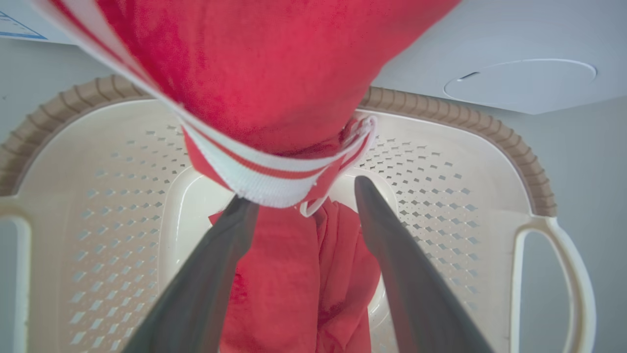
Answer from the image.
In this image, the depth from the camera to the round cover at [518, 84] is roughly 21 centimeters.
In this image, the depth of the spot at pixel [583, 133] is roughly 34 centimeters.
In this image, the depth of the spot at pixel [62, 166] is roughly 12 centimeters.
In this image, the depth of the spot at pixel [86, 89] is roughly 11 centimeters.
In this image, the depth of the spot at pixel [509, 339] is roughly 16 centimeters.
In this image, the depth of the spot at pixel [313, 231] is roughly 19 centimeters.
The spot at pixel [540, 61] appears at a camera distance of 17 centimeters.
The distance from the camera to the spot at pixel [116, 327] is 17 centimeters.
